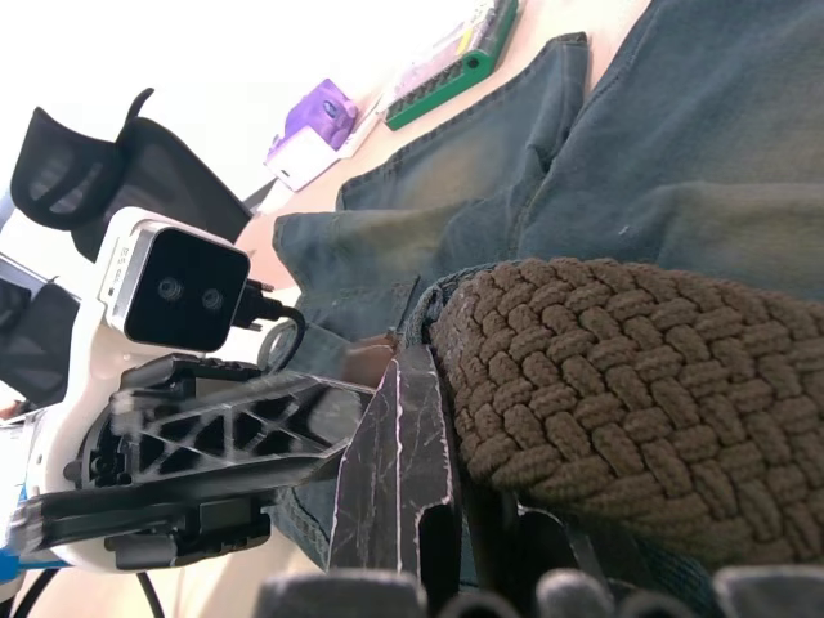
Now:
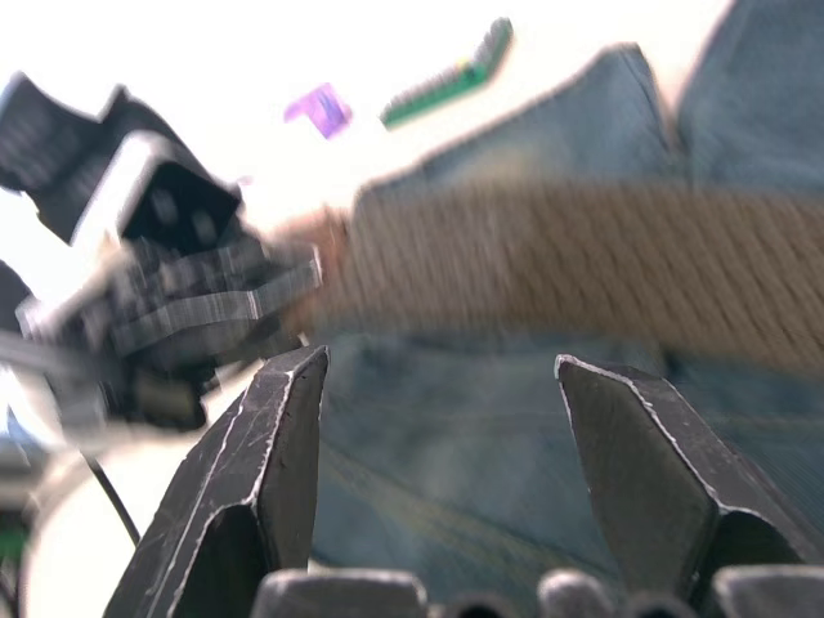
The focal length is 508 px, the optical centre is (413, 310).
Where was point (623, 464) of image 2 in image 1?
on the gripper
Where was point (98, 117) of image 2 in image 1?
[112, 143]
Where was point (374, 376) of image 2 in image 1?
hidden
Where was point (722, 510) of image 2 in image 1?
on the gripper
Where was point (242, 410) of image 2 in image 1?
on the gripper
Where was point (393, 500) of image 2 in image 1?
hidden
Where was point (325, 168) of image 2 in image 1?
[332, 175]
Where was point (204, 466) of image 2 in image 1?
on the gripper
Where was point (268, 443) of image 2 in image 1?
on the gripper
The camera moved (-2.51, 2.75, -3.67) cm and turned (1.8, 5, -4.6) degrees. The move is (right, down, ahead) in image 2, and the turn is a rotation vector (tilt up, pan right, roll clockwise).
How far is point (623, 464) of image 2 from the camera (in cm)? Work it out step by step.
Match in image 1: it moves with the camera, so can't triangulate
Depth by eye ≈ 7.8 cm
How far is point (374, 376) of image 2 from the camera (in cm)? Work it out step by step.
Match in image 1: hidden, so can't triangulate
Depth by eye ≈ 29.2 cm
